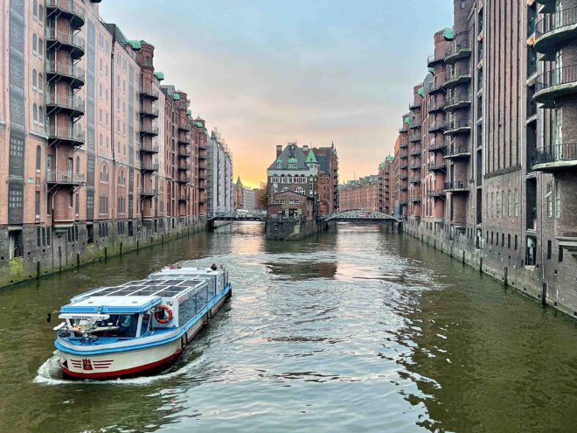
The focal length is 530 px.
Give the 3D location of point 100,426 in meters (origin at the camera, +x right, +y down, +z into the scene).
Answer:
(-5.42, 6.06, 15.11)

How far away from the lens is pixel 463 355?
2249 cm

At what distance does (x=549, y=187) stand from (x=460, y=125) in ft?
97.0

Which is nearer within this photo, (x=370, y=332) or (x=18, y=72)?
(x=370, y=332)

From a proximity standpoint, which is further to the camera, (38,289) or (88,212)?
(88,212)

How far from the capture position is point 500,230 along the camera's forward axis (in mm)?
43582

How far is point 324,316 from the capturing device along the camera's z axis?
30.7m

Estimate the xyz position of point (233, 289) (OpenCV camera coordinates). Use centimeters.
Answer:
(-420, 564, 4038)

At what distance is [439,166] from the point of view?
7011 centimetres

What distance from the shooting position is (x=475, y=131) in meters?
56.0

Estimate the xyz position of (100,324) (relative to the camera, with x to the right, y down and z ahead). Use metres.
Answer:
(-7.13, 4.07, 19.79)

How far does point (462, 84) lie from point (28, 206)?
46.9 meters

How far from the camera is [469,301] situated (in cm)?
3500

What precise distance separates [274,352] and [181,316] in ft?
14.6

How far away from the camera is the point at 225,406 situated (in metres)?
16.8

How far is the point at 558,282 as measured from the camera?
29768 mm

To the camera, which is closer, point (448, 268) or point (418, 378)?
point (418, 378)

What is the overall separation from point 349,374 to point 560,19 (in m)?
19.9

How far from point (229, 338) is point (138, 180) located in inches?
2231

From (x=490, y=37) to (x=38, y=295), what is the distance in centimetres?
4459

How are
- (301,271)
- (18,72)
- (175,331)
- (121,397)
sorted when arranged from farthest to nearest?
(301,271), (18,72), (175,331), (121,397)

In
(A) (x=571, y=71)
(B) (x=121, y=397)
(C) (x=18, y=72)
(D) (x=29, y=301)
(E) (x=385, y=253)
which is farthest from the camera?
(E) (x=385, y=253)

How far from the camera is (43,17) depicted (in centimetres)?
4365
